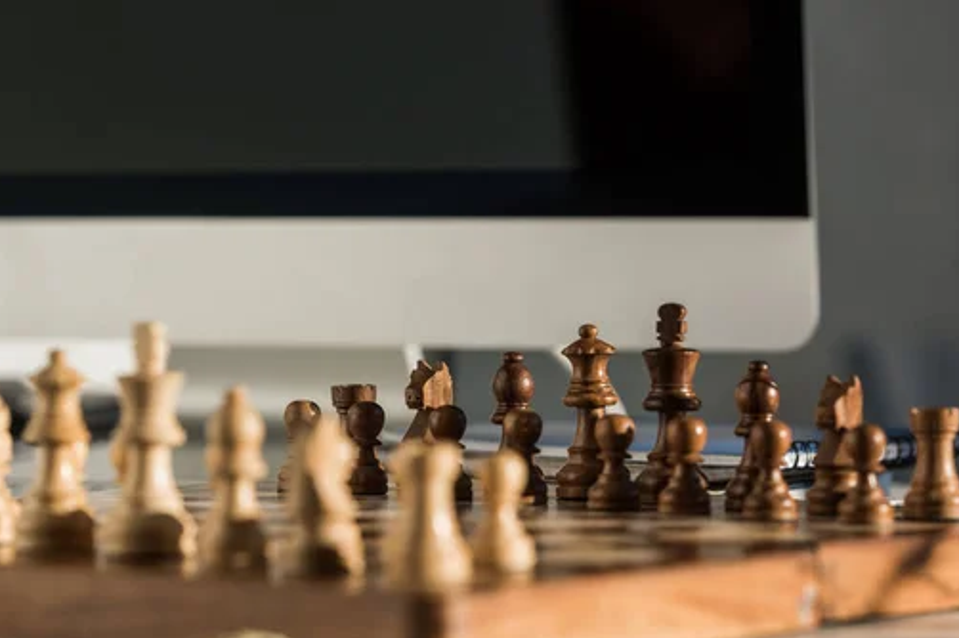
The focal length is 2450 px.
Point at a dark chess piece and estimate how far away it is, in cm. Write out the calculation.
Pixel: (667, 396)
Endpoints: (652, 510), (677, 304)
Size in the image = sqrt((677 - 652)^2 + (510 - 304)^2) = 208 px
Physical size: about 6.9 cm
Depth = focal length * physical size / size in the image = 2450 * 6.9 / 208 = 81.3 cm
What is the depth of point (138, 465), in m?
0.642
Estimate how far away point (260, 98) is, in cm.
107.3
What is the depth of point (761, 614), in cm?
60.5
